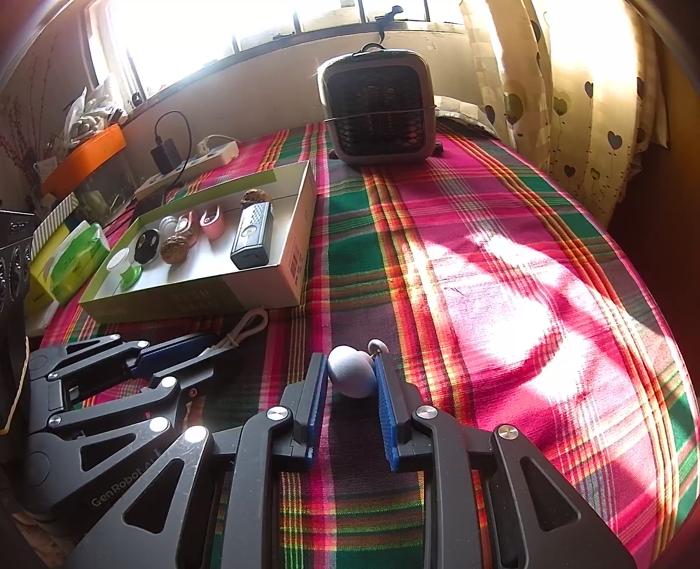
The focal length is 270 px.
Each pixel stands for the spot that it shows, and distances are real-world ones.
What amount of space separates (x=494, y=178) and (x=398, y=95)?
0.424ft

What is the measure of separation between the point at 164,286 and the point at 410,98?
0.875ft

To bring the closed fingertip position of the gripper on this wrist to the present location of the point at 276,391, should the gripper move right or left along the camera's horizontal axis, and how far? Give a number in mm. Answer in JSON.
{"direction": "left", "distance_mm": 38}

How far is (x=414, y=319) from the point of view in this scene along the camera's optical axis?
0.472 ft

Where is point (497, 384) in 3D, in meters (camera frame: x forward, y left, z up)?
(0.109, -0.071, -0.044)

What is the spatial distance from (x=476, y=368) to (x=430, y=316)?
0.130 feet

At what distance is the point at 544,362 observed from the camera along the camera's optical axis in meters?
0.111

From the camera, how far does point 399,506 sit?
0.278 ft

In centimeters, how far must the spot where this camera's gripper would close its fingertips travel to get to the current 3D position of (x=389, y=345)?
2.4

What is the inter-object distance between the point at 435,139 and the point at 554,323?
220mm

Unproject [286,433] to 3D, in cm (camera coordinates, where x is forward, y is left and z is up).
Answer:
(7.3, 1.9, -4.3)

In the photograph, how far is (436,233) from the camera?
0.615 feet

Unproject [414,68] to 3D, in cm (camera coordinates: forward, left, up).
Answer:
(18.3, -6.4, 21.5)

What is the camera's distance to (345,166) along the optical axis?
289mm

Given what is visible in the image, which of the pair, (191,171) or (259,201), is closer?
(259,201)

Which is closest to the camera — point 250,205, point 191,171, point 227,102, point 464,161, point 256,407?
point 256,407

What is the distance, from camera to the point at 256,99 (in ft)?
1.485

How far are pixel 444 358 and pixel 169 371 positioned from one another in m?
0.133

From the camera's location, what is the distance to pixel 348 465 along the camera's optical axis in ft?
0.330

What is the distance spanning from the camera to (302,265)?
0.578ft

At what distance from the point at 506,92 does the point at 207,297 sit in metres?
0.452

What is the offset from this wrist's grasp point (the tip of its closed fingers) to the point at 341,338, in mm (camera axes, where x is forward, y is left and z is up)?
(16, 4, 12)

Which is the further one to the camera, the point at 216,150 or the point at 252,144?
the point at 252,144

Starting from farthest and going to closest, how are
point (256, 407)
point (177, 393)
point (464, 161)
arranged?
point (464, 161), point (256, 407), point (177, 393)

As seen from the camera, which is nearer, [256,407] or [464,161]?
[256,407]

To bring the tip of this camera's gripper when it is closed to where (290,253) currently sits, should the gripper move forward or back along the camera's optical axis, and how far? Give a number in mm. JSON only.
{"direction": "forward", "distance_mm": 26}

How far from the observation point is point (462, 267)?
0.532ft
